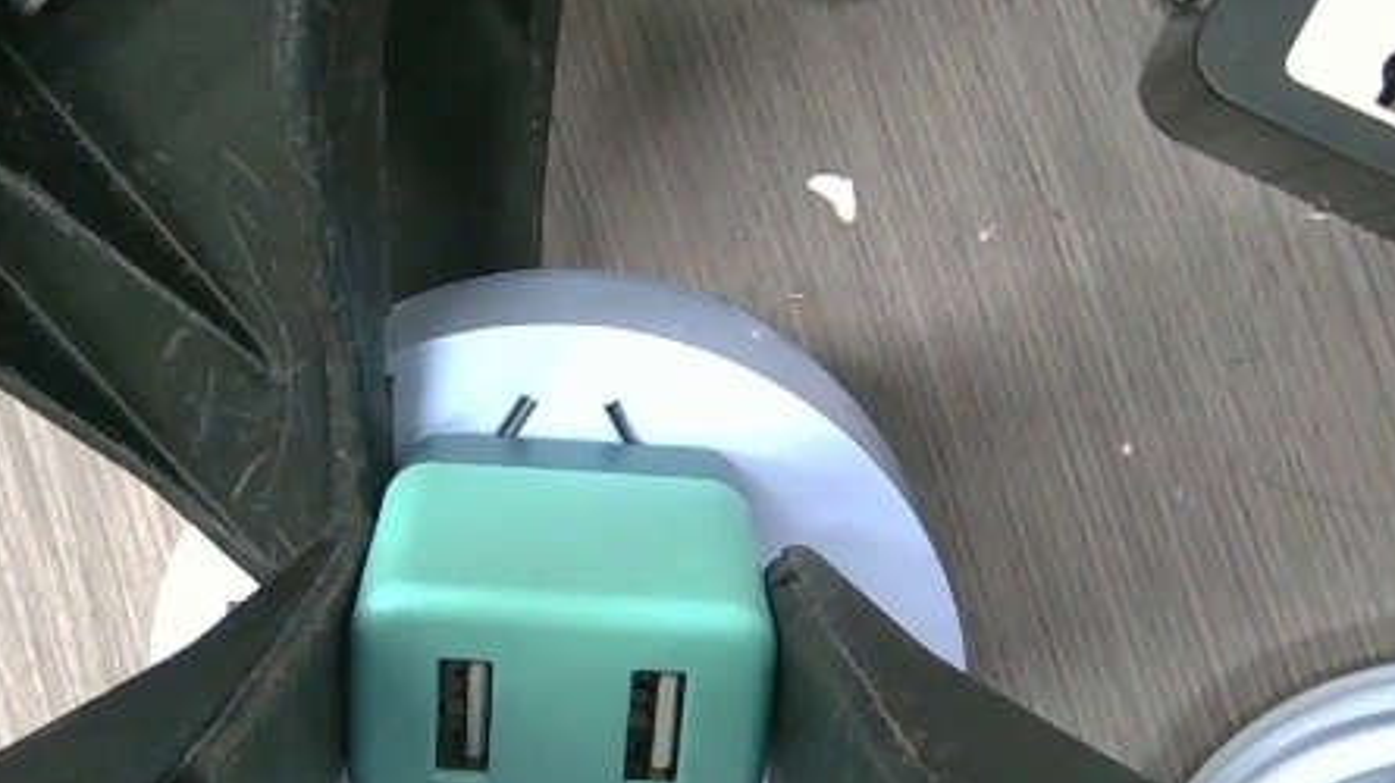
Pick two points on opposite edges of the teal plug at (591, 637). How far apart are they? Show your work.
Real span ≈ 3.9 cm
Edge pixels: (352, 623), (775, 648)
Span in the image = sqrt((775 - 352)^2 + (648 - 623)^2) = 424 px
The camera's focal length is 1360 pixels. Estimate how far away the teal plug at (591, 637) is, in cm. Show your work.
Distance from the camera = focal length * real span / span in the image = 1360 * 3.9 / 424 = 12.5 cm
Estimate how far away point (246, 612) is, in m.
0.118
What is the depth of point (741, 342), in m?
0.166
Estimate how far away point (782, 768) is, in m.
0.129
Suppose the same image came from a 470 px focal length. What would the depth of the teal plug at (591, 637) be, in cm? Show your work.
Distance from the camera = focal length * real span / span in the image = 470 * 3.9 / 424 = 4.3 cm
